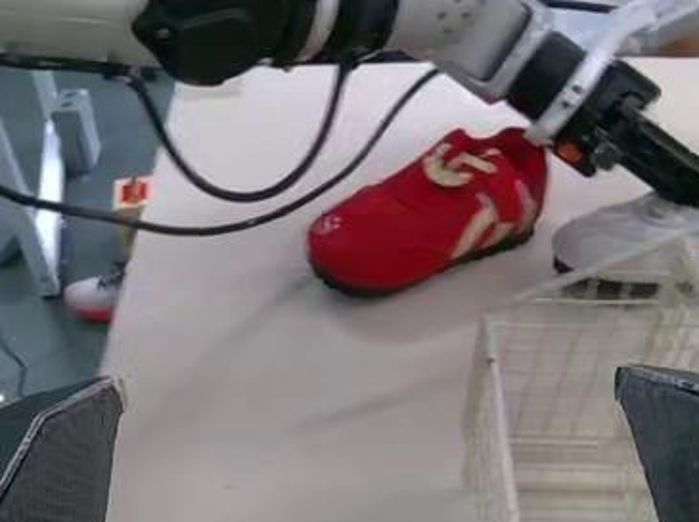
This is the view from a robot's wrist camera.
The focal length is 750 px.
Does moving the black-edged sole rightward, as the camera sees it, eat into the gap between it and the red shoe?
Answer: yes
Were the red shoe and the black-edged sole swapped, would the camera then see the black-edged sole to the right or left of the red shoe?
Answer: right
